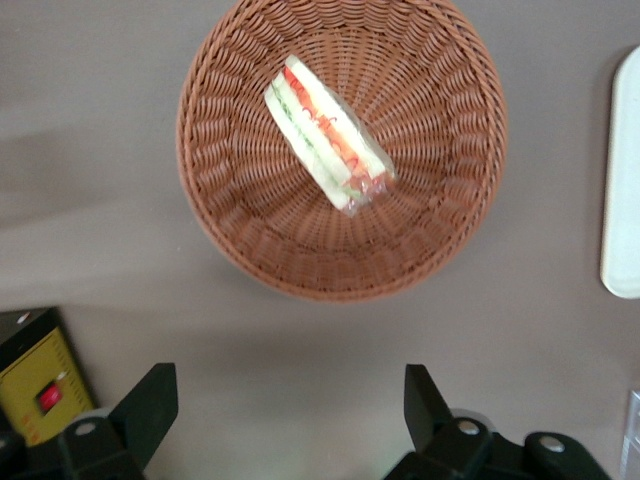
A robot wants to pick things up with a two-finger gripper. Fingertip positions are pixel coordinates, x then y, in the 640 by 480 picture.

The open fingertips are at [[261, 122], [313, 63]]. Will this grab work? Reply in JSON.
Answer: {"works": false, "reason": "off_balance"}

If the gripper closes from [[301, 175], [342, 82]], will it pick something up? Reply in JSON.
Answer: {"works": false, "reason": "slips"}

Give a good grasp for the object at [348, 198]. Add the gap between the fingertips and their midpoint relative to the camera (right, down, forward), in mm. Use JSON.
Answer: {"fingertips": [[297, 188], [367, 99]], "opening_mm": 86, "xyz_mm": [6, -77, 300]}

